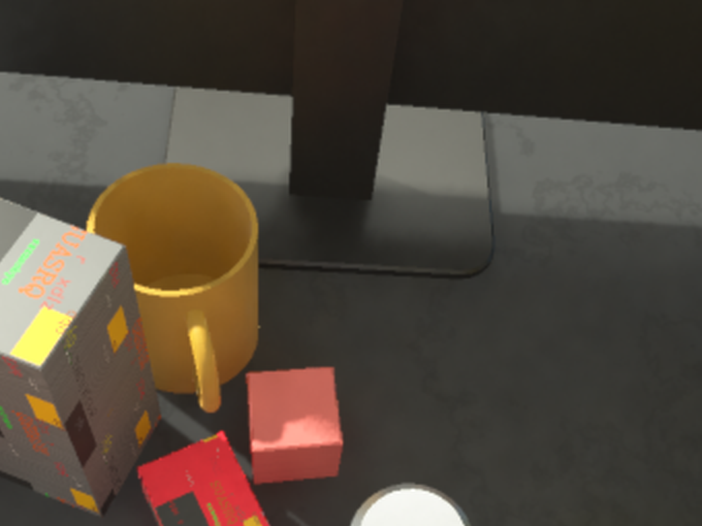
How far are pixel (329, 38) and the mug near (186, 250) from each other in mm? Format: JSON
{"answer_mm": 154}

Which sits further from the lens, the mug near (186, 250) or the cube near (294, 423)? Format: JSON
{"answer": "mug"}

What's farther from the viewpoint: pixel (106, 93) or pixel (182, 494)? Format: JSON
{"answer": "pixel (106, 93)"}

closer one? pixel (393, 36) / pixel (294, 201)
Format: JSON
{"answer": "pixel (393, 36)"}

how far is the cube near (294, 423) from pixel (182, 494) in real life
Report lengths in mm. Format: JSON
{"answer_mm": 66}

